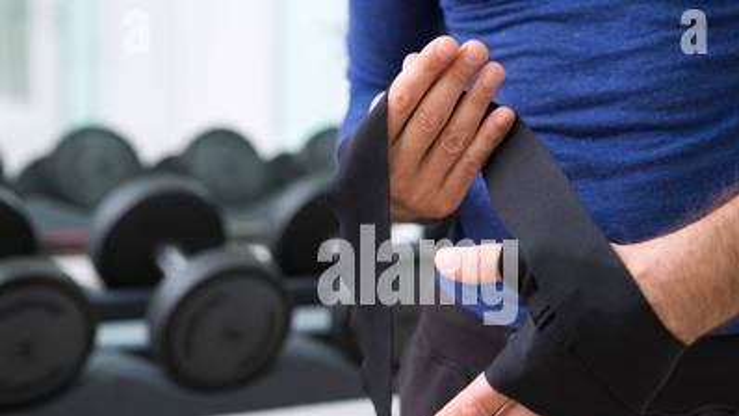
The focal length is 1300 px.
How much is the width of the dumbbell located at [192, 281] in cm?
13 cm.
